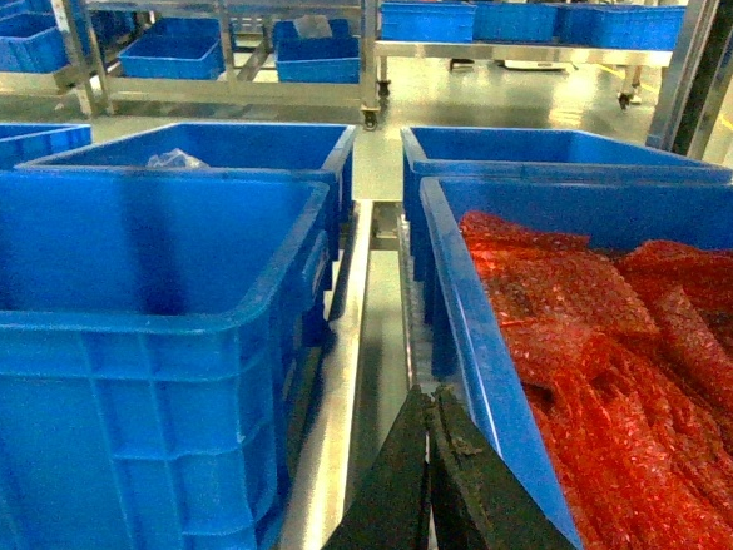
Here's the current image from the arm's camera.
[INFO] range offset the crate at (x=599, y=345) behind the box at (x=134, y=345): 0.119 m
[INFO] the crate at (x=599, y=345) ↔ the box at (x=134, y=345) distance: 0.295 m
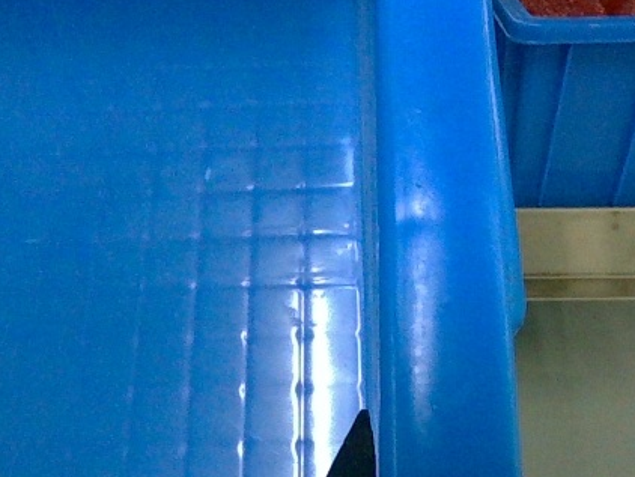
[INFO] the surface at (x=56, y=224) ↔ the surface at (x=39, y=437) distance: 0.088 m
